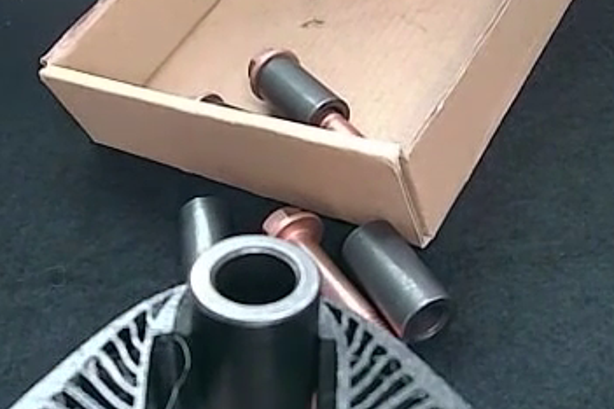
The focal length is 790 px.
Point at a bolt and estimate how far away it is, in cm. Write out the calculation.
Location: (294, 224)
Edge pixels: (279, 210), (388, 328)
Size in pixels = √((388 − 279)² + (328 − 210)²) = 161 px
Actual size ≈ 4.9 cm
Depth = focal length × actual size ÷ size in pixels = 790 × 4.9 ÷ 161 = 24.0 cm
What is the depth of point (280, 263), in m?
0.123
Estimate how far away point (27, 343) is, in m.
0.269
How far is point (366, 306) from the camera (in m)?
0.220
